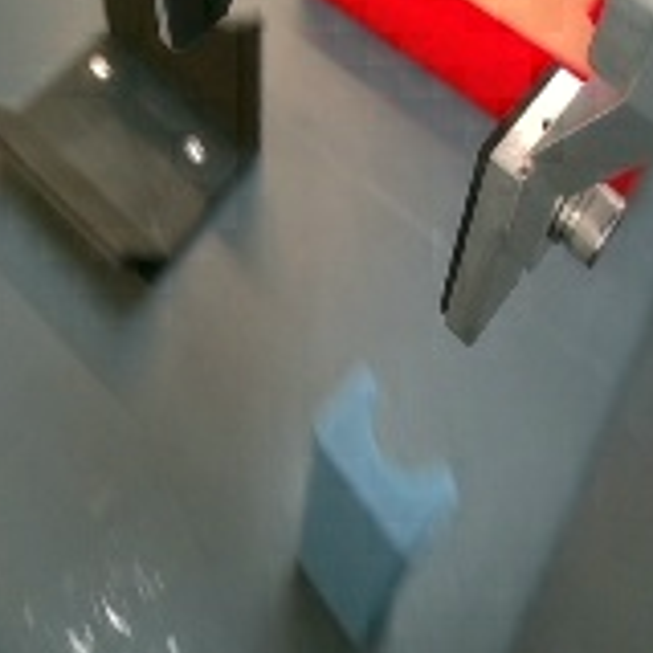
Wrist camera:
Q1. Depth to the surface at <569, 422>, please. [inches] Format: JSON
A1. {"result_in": 12.3}

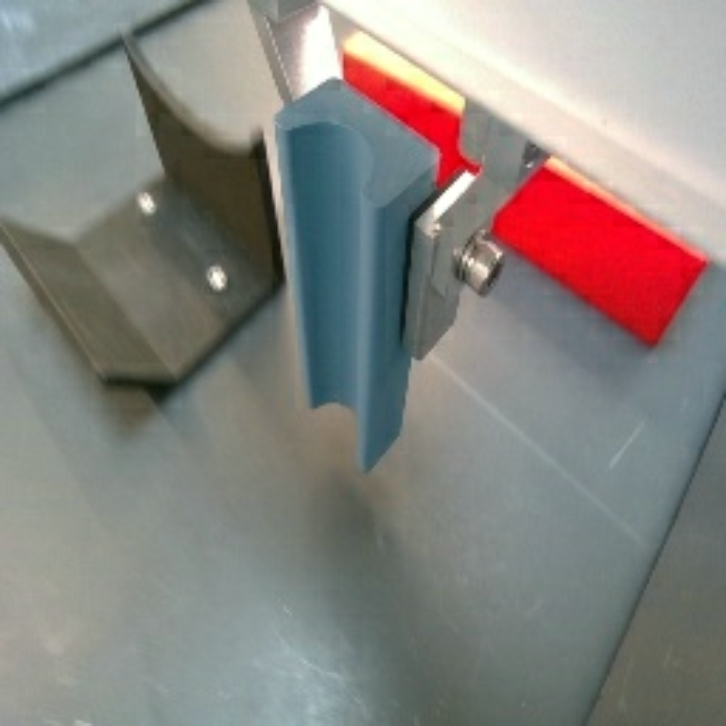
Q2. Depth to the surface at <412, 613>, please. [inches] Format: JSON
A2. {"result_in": 7.1}

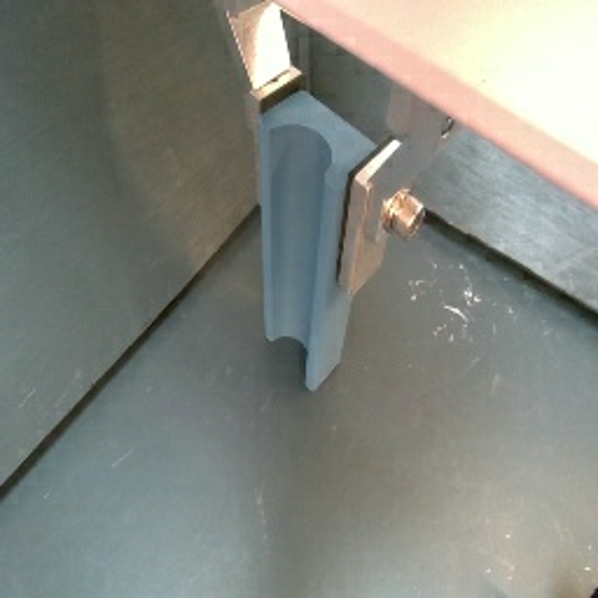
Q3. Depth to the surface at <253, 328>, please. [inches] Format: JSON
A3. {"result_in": 8.1}

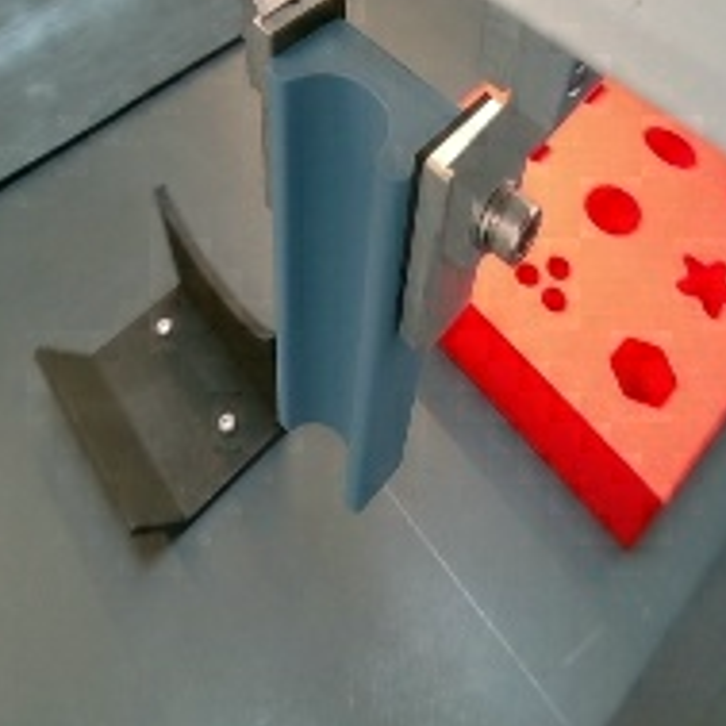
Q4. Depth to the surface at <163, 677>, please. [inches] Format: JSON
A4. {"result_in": 12.2}

